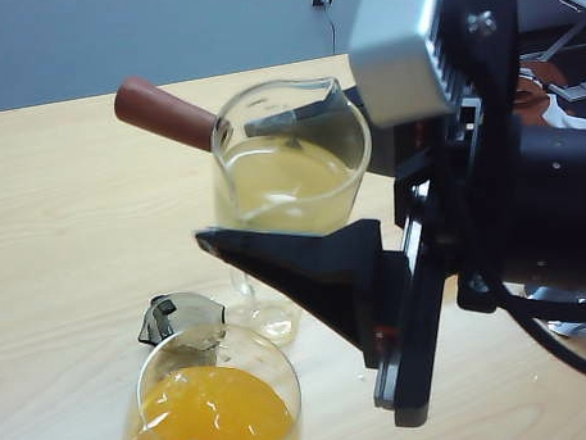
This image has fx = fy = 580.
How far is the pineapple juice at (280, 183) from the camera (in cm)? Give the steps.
True span ≈ 5.0 cm
Edges: (220, 179), (355, 188)
Span in the image = √((355 - 220)² + (188 - 179)²) = 135 px
Depth = focal length · true span / span in the image = 580 · 5.0 / 135 = 21.5 cm
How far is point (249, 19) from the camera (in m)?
2.183
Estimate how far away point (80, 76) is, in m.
1.941
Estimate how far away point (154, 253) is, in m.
0.557
